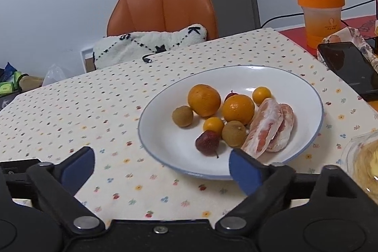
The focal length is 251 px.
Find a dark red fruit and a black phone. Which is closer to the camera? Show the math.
Dark red fruit: pixel (208, 142), depth ≈ 24.9 cm
Black phone: pixel (351, 67), depth ≈ 29.9 cm
Depths: 24.9 < 29.9
Answer: dark red fruit
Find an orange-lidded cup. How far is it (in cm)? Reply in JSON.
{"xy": [320, 16], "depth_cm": 38.4}
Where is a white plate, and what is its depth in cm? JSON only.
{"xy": [298, 90], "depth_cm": 26.9}
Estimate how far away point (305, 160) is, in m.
0.212
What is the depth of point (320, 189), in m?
0.065
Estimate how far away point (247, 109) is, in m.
0.264
